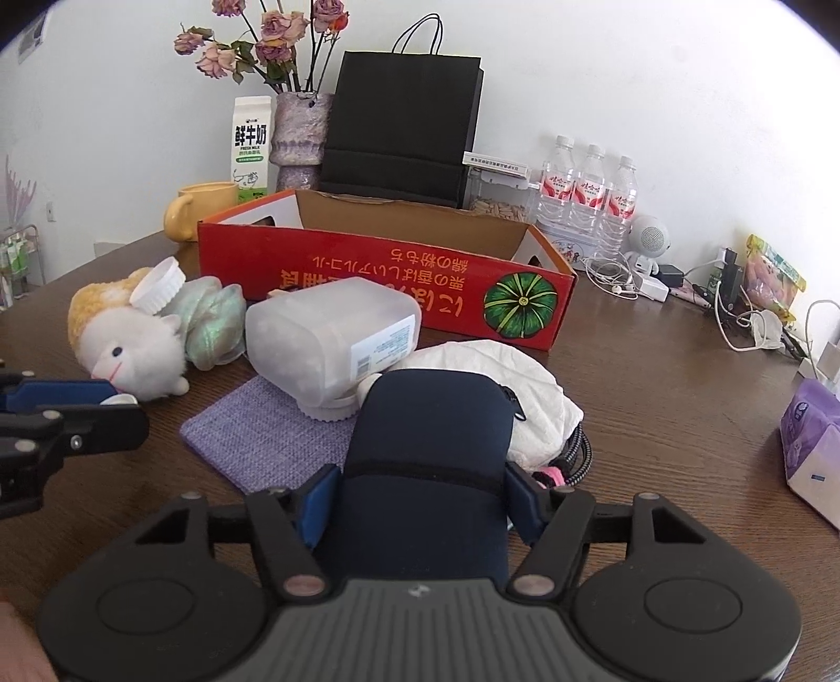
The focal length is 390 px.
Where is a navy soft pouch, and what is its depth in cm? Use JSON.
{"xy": [418, 508], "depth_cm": 11.4}
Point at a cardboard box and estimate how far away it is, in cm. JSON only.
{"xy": [479, 275], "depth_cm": 28.8}
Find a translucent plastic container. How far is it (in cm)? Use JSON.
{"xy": [325, 337], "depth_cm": 18.0}
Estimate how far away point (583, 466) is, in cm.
18.6
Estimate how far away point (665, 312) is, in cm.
51.4
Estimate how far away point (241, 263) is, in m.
0.300
